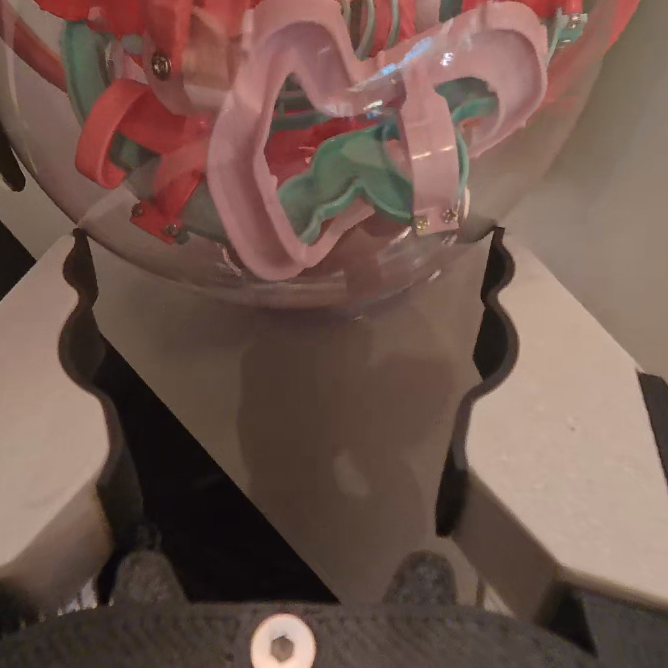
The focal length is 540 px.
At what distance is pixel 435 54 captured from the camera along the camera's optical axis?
3.36 inches

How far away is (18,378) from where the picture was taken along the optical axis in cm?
8.0

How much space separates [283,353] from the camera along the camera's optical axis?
211 mm

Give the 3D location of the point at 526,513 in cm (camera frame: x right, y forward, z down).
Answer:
(2.3, 7.0, 2.1)

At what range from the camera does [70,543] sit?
2.59 inches

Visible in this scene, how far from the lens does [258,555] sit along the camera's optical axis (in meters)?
0.19

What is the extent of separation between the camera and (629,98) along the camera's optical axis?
0.23 metres

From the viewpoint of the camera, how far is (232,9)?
0.257ft

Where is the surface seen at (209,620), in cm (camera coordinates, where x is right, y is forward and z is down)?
(-1.2, 5.4, 2.7)

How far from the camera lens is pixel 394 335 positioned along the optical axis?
208 millimetres

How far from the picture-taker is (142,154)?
0.10 metres

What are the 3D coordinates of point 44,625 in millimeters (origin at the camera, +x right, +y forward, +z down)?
(-27, 52, 27)

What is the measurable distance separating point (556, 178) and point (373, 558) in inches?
6.36
